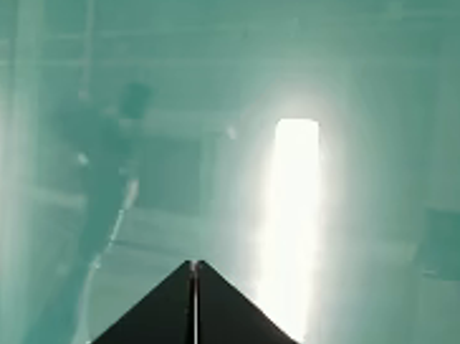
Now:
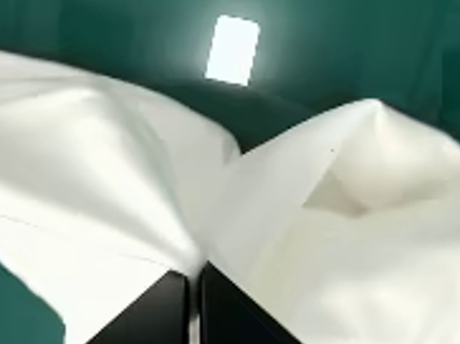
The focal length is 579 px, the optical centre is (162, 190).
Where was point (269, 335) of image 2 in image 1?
on the gripper
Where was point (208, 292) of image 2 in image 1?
on the gripper
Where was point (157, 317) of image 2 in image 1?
on the gripper
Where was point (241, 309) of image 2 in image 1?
on the gripper
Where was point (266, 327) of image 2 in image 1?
on the gripper
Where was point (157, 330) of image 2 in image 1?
on the gripper
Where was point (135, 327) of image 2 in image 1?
on the gripper
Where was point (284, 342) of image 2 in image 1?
on the gripper
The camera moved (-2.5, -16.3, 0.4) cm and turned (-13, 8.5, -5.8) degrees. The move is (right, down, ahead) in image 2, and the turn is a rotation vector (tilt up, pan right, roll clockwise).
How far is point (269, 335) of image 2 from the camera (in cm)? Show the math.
Same point in image 1: it moves with the camera, so can't triangulate
Estimated depth ≈ 11.9 cm
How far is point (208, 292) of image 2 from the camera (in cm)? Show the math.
Same point in image 1: it moves with the camera, so can't triangulate
Estimated depth ≈ 14.4 cm
